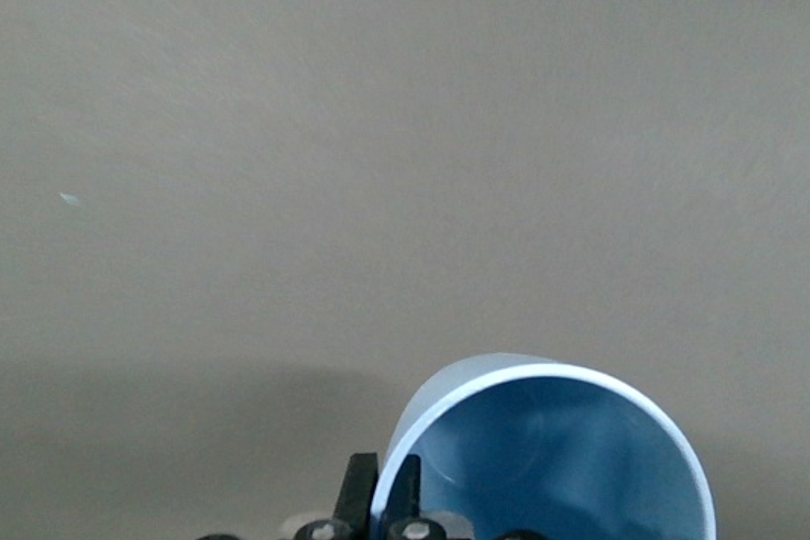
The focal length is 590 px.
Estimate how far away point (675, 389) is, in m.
0.35
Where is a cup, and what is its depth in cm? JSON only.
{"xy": [531, 443], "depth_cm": 21.2}
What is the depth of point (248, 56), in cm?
33.2
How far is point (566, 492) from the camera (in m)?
0.19
